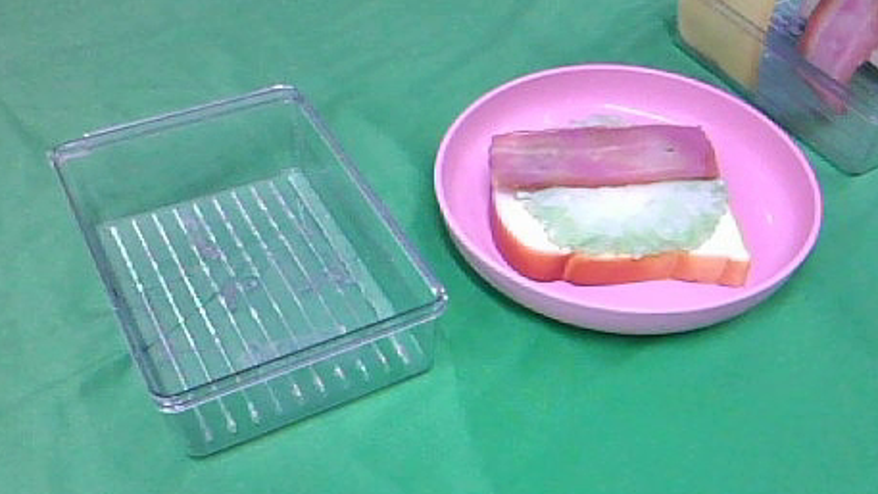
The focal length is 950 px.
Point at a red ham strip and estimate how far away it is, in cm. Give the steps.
Location: (571, 156)
Edge pixels: (490, 161), (713, 150)
Size in pixels = √((713 − 490)² + (161 − 150)²) = 223 px
Physical size ≈ 12.7 cm
Distance from the camera = focal length × physical size ÷ size in pixels = 950 × 12.7 ÷ 223 = 54.1 cm
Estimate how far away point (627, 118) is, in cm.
58.3
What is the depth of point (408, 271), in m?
0.451
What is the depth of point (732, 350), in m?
0.483
